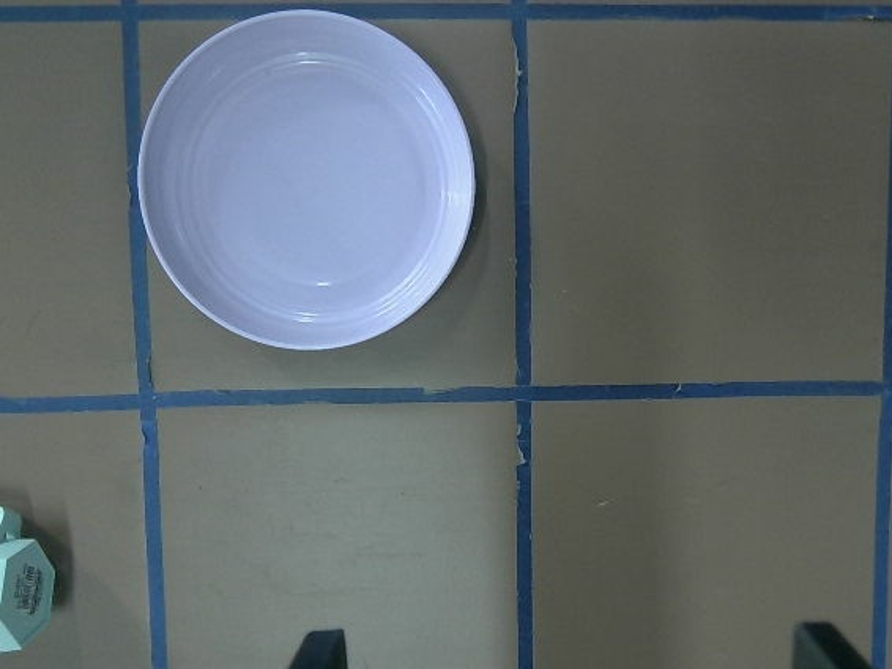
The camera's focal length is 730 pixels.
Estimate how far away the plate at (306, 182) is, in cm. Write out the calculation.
Real size ~ 20.5 cm
Edge pixels: (139, 180), (473, 180)
Size in the image = 473 - 139 = 334 px
Depth = focal length * real size / size in the image = 730 * 20.5 / 334 = 44.8 cm
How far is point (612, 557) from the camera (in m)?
0.489
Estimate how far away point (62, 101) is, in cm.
45.7
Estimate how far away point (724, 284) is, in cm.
47.7
